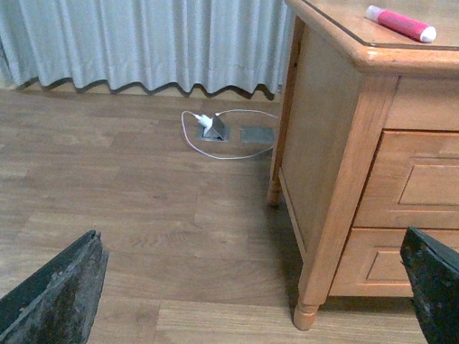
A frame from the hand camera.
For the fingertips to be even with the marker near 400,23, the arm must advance 352 mm.
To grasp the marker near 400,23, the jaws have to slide right.
